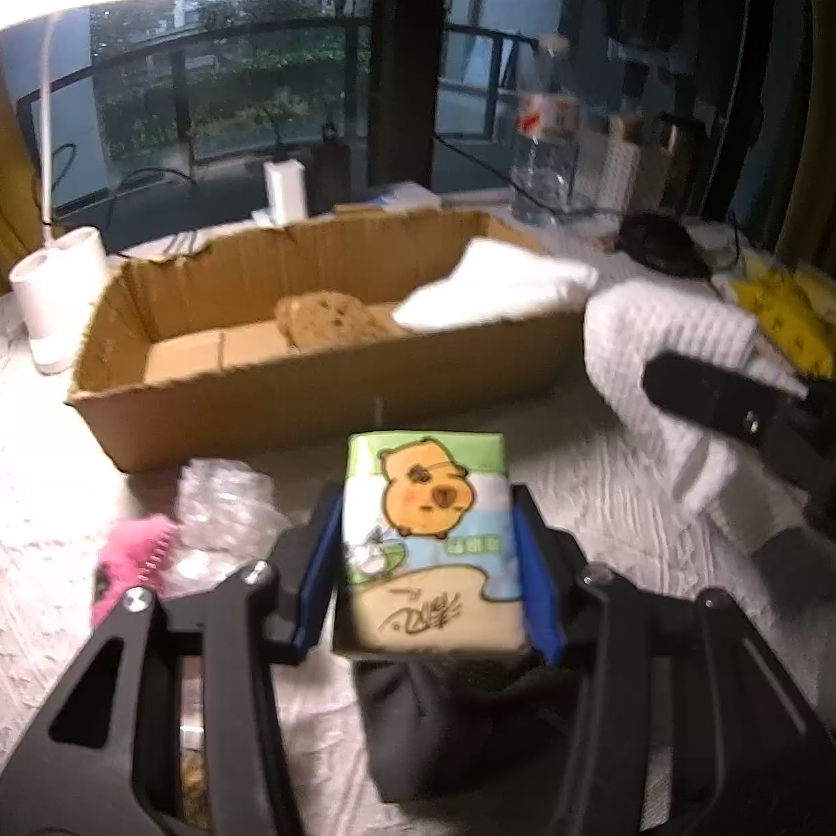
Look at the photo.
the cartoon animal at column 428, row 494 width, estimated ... 2.3 centimeters
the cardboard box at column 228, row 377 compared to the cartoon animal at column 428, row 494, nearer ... The cartoon animal
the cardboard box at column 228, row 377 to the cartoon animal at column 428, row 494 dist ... 9.4 centimeters
